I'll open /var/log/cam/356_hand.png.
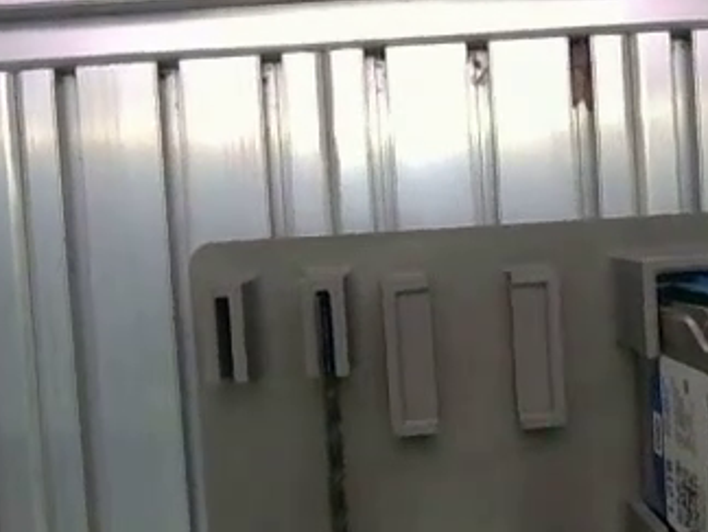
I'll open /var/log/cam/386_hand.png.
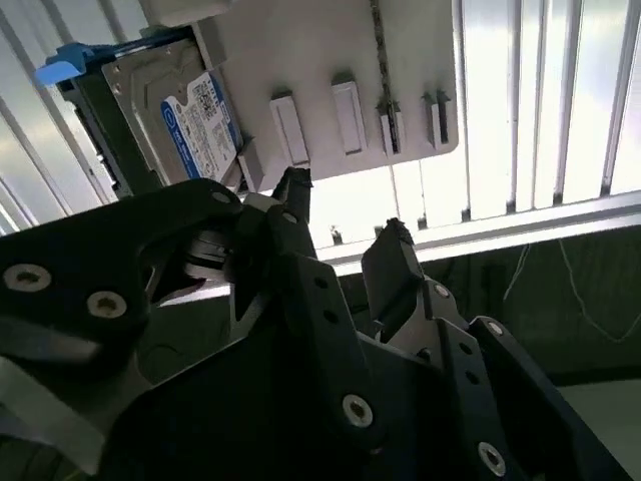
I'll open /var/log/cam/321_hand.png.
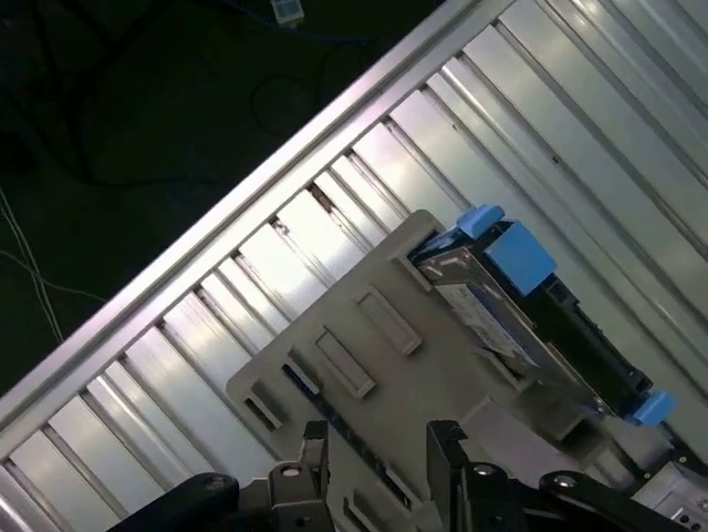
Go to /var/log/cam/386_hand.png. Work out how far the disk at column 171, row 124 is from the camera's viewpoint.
202 millimeters
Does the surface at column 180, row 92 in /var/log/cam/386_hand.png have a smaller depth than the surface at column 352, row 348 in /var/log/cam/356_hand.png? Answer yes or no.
Yes
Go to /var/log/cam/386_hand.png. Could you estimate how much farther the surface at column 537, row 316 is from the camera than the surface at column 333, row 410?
1435 millimeters
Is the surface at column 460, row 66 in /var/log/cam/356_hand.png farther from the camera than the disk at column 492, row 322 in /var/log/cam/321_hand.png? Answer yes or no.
Yes
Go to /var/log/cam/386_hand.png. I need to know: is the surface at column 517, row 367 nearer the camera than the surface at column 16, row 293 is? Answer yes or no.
No
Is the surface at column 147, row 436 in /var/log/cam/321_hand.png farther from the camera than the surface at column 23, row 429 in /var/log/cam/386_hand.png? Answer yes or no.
Yes
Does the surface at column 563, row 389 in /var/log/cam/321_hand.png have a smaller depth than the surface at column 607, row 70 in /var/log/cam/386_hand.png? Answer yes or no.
Yes
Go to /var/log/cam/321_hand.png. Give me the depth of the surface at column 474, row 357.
333 millimeters
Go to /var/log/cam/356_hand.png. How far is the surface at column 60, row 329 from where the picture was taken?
346 millimeters
